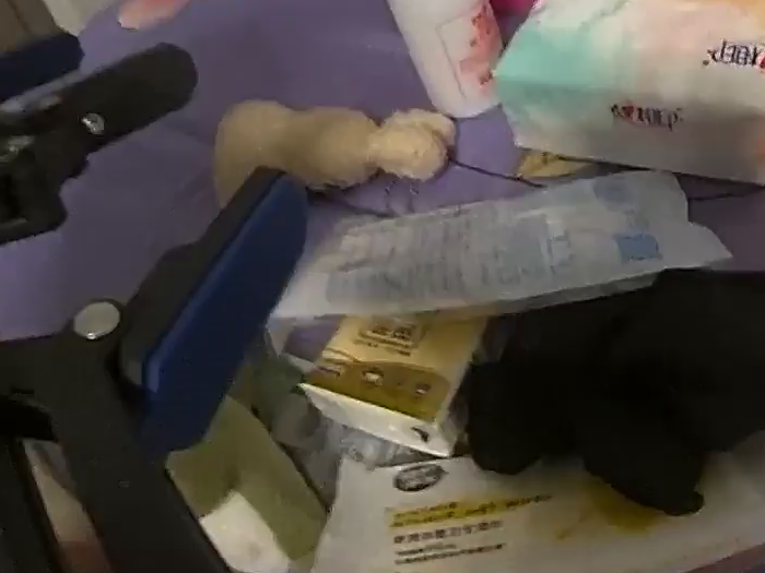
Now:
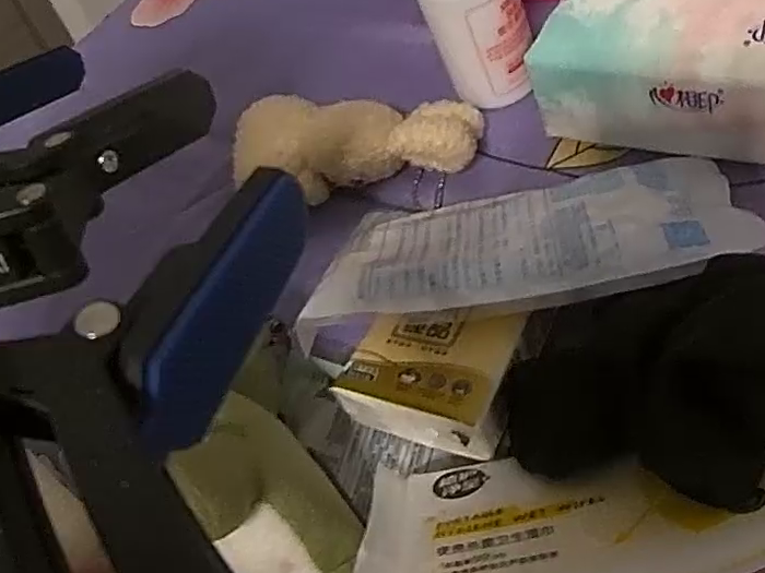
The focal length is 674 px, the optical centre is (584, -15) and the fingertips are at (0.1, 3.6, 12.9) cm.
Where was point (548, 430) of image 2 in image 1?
[502, 430]
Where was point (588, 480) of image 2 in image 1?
[537, 479]
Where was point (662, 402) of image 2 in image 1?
[608, 407]
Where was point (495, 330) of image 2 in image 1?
[456, 333]
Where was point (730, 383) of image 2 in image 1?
[672, 392]
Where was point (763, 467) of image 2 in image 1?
[700, 473]
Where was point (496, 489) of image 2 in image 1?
[452, 484]
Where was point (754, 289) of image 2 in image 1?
[700, 303]
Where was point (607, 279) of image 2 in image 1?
[561, 289]
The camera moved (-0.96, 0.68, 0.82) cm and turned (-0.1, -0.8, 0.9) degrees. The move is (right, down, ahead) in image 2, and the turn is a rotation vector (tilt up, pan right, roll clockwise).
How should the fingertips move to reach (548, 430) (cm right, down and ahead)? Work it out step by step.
Match in image 1: (502, 430)
Lens distortion: too large to triangulate
Estimated depth ≈ 15.2 cm
Right of the camera ≈ -1.0 cm
Down from the camera ≈ 12.0 cm
From the fingertips = (right, down, depth) - fingertips = (-1.0, 12.0, 15.2) - (0.1, 3.6, 12.9) = (-1.1, 8.4, 2.3) cm
If I closed now, would that point be between the fingertips? no
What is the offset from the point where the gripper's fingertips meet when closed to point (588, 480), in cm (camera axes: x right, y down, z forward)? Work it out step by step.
Match in image 1: (537, 479)
Lens distortion: too large to triangulate
Estimated depth ≈ 14.0 cm
Right of the camera ≈ 0.1 cm
Down from the camera ≈ 12.9 cm
From the fingertips = (right, down, depth) - fingertips = (0.1, 12.9, 14.0) - (0.1, 3.6, 12.9) = (0.0, 9.3, 1.1) cm
If I closed now, would that point be between the fingertips? no
